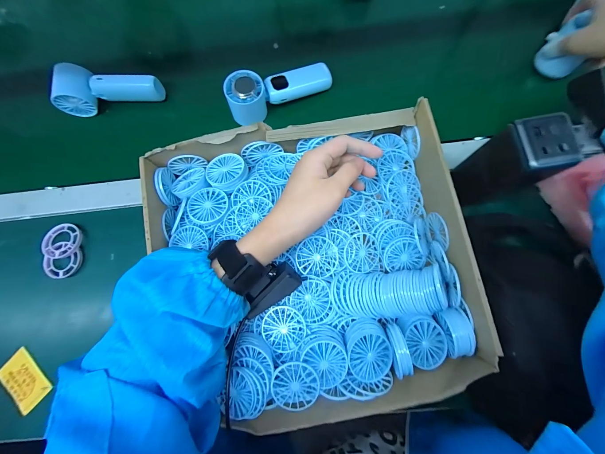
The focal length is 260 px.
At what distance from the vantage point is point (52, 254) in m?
0.362

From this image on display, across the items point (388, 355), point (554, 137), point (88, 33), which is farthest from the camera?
point (88, 33)

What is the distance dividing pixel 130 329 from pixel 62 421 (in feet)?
0.235

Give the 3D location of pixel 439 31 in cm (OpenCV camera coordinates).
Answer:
(36.3, -51.9, 69.5)

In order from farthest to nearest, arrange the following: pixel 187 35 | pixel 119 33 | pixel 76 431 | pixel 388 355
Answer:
pixel 187 35 > pixel 119 33 > pixel 388 355 > pixel 76 431

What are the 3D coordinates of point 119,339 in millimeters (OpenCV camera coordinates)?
(-149, 92, 214)

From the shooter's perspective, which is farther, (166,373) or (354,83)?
(354,83)

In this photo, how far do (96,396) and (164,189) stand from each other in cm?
22.0

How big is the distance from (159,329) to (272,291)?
106mm

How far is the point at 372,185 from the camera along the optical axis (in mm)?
349

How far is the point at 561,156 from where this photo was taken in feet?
0.762

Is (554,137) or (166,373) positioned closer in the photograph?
(166,373)

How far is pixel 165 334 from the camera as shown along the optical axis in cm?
21.1

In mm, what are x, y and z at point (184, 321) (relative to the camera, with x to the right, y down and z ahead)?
(-97, 78, 216)

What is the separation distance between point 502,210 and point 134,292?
0.450 m

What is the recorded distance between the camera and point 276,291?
0.902 feet

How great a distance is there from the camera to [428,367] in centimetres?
29.2

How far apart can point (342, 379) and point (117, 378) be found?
20.9 centimetres

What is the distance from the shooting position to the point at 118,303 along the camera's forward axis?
0.216m

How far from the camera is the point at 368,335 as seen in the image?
28.9cm

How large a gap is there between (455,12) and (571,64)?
425 millimetres

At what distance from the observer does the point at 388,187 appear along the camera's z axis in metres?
0.346

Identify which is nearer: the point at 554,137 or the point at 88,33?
the point at 554,137
